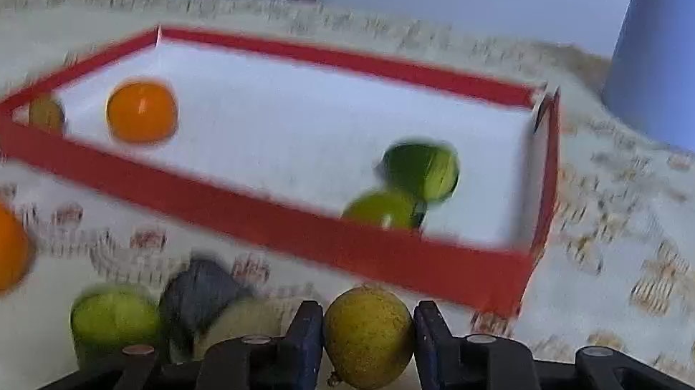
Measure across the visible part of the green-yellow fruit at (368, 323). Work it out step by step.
Actual size ≈ 2.5 cm
Edges: (368, 287), (368, 389)
Size in pixels = 389 - 287 = 102 px
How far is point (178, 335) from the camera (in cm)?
15.9
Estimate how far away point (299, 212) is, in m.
0.210
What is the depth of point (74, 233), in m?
0.227
